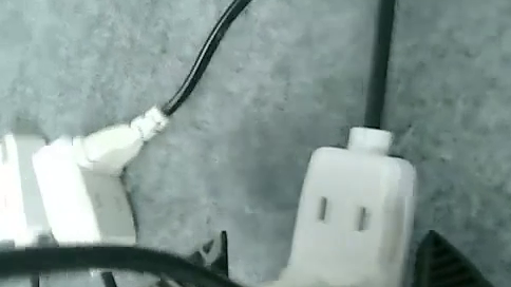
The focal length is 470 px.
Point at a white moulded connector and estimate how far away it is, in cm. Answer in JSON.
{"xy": [343, 273], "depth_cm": 13.4}
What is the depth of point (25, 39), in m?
0.26
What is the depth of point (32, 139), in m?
0.24
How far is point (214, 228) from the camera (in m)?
0.18
